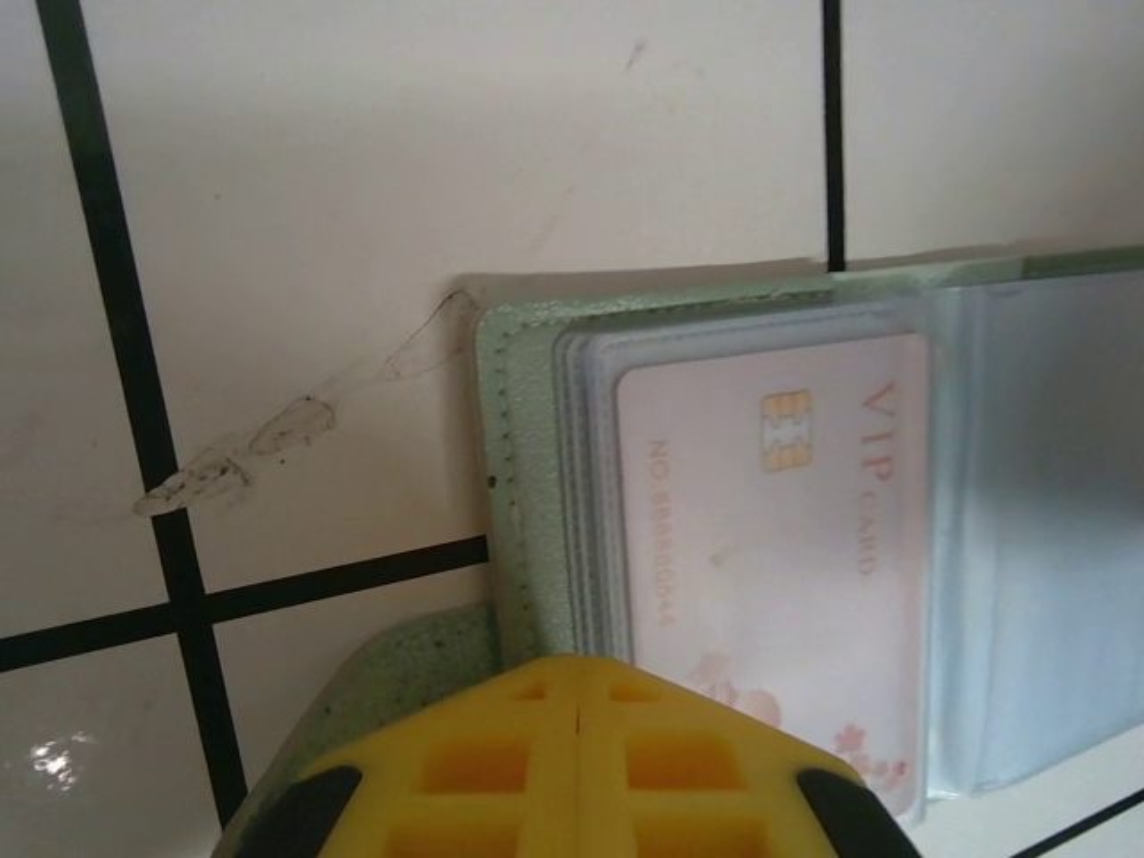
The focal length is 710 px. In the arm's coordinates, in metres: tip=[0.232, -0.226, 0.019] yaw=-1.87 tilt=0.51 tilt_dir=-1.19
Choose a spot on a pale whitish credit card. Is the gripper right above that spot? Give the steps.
Pale whitish credit card: at (776, 526)
Where the gripper would land: (558, 666)
Error right in the picture ≈ 0.035 m
Error up in the picture ≈ 0.017 m
Picture right, in the arm's axes = (cos(yaw), sin(yaw)) = (cos(-1.87), sin(-1.87)) = (-0.295, -0.956)
Picture up, in the arm's axes = (-sin(yaw), cos(yaw)) = (0.956, -0.295)
Move = error right × picture right + error up × picture up = 0.035 × (-0.295, -0.956) + 0.017 × (0.956, -0.295) = (0.006, -0.038) m
New position = tip + move = (0.232, -0.226) + (0.006, -0.038) = (0.238, -0.264) m
Length of the move = √(0.006² + (-0.038)²) = 0.038 m
Lined up (within 0.02 m)? 0.038 ≥ 0.02, so no
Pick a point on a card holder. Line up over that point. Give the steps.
Card holder: at (955, 696)
Where the gripper would land: (558, 666)
Error right in the picture ≈ 0.080 m
Error up in the picture ≈ -0.020 m
Picture right, in the arm's axes = (cos(yaw), sin(yaw)) = (cos(-1.87), sin(-1.87)) = (-0.295, -0.956)
Picture up, in the arm's axes = (-sin(yaw), cos(yaw)) = (0.956, -0.295)
Move = error right × picture right + error up × picture up = 0.080 × (-0.295, -0.956) + (-0.020) × (0.956, -0.295) = (-0.043, -0.071) m
New position = tip + move = (0.232, -0.226) + (-0.043, -0.071) = (0.189, -0.297) m
Length of the move = √((-0.043)² + (-0.071)²) = 0.083 m
Lined up already (within 0.02 m)? 0.083 ≥ 0.02, so no
